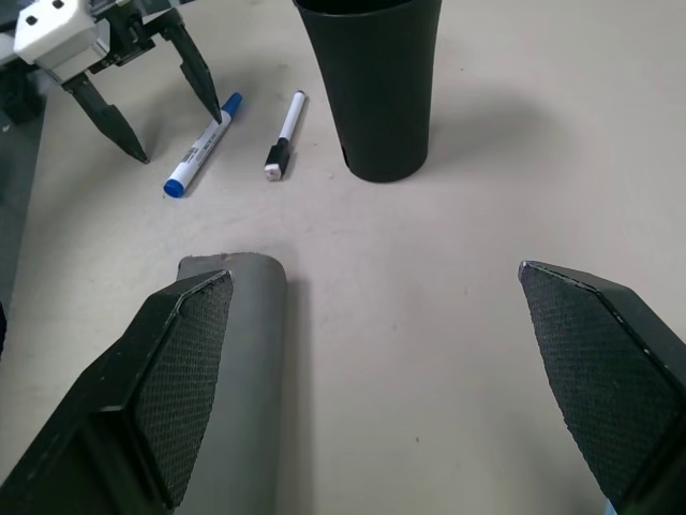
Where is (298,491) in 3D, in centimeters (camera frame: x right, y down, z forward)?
(-1.6, 9.8, 17.6)

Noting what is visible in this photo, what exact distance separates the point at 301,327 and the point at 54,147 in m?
0.345

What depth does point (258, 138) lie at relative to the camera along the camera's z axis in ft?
1.160

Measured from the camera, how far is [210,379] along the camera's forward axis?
0.086 m

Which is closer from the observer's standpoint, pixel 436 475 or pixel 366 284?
pixel 436 475

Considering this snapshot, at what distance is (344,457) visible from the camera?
18.4 centimetres

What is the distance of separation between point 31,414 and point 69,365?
30mm

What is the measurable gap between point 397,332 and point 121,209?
0.788 feet

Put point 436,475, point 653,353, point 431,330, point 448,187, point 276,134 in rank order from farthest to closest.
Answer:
point 276,134
point 448,187
point 431,330
point 436,475
point 653,353

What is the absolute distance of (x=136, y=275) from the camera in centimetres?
28.3

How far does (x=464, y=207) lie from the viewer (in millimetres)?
266

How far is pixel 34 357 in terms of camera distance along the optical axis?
0.845 feet

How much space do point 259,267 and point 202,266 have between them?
31mm

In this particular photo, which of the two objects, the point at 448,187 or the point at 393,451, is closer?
the point at 393,451

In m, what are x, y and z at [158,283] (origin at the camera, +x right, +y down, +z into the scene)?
(-0.115, 0.018, 0.274)

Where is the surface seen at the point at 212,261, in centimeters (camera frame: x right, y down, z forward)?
(-6.7, 0.3, 23.2)

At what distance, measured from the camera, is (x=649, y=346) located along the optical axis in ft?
0.203

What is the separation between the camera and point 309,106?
36.9 centimetres

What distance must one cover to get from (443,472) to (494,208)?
0.157 m

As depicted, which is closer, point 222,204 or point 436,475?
point 436,475

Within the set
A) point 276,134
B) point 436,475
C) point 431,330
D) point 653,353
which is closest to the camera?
point 653,353

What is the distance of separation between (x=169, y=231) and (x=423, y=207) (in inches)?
7.02

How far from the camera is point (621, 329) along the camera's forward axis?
6.7 centimetres
